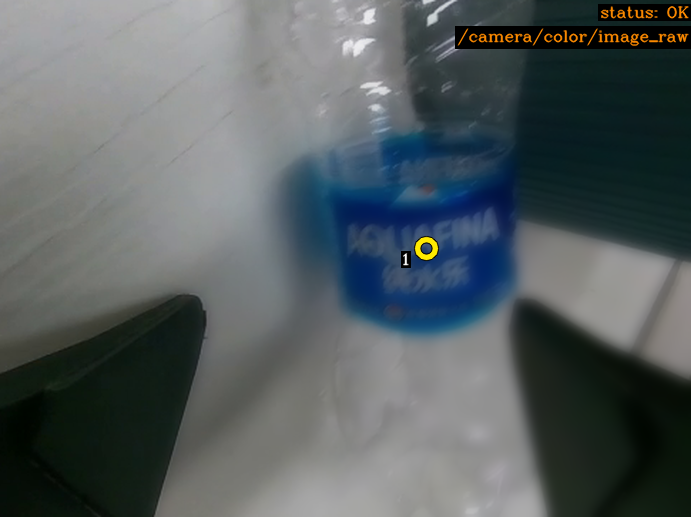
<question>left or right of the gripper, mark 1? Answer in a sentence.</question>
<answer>Relative to my fingers, mark 1 is on my right.</answer>
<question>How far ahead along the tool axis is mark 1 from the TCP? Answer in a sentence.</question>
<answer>The axial distance from the jaws to mark 1 is 0.5 centimeters.</answer>
